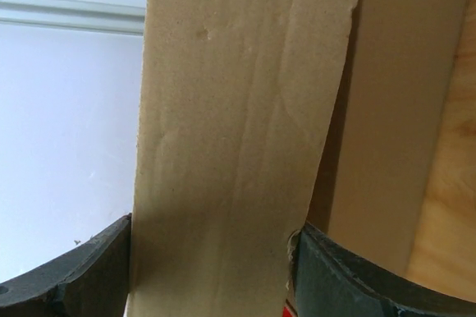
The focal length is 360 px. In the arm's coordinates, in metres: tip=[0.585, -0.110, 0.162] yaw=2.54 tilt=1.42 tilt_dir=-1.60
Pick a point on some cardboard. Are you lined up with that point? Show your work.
Cardboard: at (245, 41)
Spot straight below the gripper: (454, 223)
Error right in the image ≈ 0.052 m (as if seen from straight overhead; perspective puts the point's pixel left of the landing spot)
Error up in the image ≈ 0.053 m
Image right, in the arm's axes = (cos(yaw), sin(yaw)) = (cos(2.54), sin(2.54)) = (-0.824, 0.566)
Image up, in the arm's axes = (-sin(yaw), cos(yaw)) = (-0.566, -0.824)
Move = error right × image right + error up × image up = 0.052 × (-0.824, 0.566) + 0.053 × (-0.566, -0.824) = (-0.073, -0.014) m
Goal = tip + move = (0.585, -0.110) + (-0.073, -0.014) = (0.512, -0.124) m
Distance to move = √((-0.073)² + (-0.014)²) = 0.074 m
Lined up (within 0.02 m)? 0.074 ≥ 0.02, so no
